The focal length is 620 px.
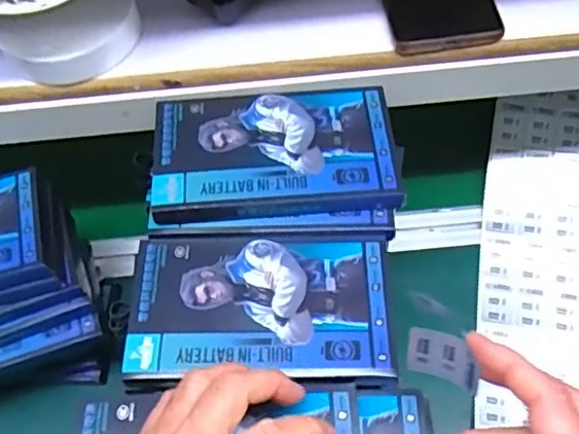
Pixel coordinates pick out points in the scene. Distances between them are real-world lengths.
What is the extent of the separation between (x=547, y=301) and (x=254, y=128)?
0.329 meters

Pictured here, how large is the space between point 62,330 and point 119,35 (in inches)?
9.31

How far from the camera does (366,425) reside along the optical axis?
0.369m

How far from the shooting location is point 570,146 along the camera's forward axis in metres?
0.619

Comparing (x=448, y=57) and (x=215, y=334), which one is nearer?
(x=215, y=334)

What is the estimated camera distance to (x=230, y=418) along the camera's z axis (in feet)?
0.991

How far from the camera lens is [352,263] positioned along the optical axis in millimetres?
403

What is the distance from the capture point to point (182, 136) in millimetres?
428

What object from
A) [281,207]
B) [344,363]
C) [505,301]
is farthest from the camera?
[505,301]

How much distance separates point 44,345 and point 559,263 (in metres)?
0.466

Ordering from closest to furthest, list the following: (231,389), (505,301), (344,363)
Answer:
(231,389) → (344,363) → (505,301)

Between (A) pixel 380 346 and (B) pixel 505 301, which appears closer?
(A) pixel 380 346

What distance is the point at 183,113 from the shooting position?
1.441 ft

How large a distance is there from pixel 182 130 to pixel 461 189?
32.2 centimetres

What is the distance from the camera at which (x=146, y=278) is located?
1.313ft

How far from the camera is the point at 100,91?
1.430 ft

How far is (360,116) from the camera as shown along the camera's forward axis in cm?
43.5

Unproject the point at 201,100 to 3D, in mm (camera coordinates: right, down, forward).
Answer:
(-64, -84, 444)

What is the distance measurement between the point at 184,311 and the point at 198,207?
6.7 centimetres

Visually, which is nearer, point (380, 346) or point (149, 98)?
point (380, 346)

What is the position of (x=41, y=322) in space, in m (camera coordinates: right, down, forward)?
(-0.195, 0.083, 0.484)

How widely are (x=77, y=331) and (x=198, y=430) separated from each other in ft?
0.798

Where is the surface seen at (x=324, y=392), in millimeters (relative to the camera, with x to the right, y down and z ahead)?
(20, 103, 363)
